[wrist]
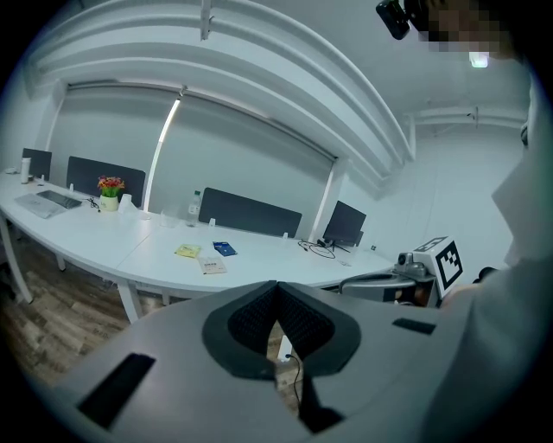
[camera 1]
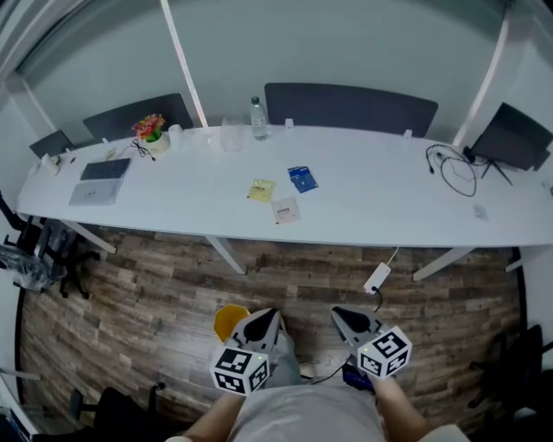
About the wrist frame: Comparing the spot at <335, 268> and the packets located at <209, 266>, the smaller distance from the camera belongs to the packets located at <209, 266>.
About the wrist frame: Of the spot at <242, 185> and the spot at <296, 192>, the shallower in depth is the spot at <242, 185>.
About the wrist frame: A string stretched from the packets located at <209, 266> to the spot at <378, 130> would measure 64 inches.
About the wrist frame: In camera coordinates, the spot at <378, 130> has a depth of 35 inches.
